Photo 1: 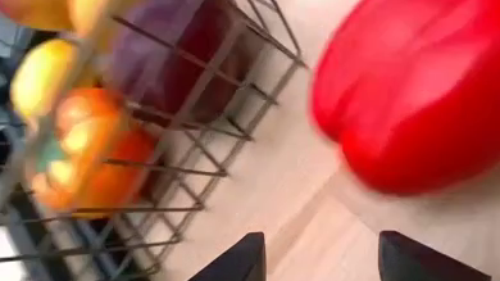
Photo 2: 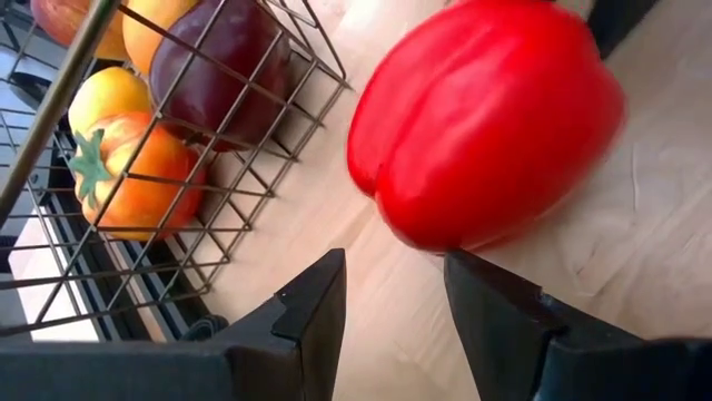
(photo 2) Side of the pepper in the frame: right.
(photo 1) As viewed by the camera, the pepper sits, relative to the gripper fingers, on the right.
